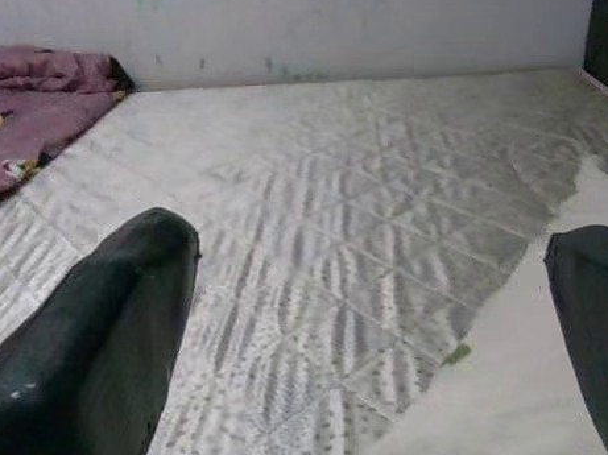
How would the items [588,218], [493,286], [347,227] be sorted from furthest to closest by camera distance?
[347,227]
[493,286]
[588,218]

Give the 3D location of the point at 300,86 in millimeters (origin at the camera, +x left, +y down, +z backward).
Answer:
(10, -365, -1387)

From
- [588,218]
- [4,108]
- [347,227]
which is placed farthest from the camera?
[4,108]

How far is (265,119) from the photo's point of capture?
4.001ft

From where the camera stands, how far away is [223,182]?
0.974 metres

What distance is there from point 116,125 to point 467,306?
0.946 metres

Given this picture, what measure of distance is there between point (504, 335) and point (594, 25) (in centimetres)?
112.1

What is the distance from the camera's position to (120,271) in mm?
75

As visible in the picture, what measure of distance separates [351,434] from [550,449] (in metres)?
0.212

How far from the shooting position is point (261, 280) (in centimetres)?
72.3

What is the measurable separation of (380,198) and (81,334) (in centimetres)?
82.6

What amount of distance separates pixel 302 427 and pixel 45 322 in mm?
490

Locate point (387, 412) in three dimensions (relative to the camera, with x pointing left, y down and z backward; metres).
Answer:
(-0.082, 0.181, -0.526)

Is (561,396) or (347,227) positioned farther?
(347,227)

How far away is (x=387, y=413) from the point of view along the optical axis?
0.525 m

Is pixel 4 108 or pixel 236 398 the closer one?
pixel 236 398

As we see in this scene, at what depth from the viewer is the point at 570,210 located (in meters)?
0.608

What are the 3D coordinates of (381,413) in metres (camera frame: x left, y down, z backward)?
(-0.076, 0.182, -0.525)

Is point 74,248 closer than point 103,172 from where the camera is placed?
Yes

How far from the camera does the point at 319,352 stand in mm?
601

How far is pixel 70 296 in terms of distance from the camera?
0.228ft

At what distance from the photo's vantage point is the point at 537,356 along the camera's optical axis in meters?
0.391
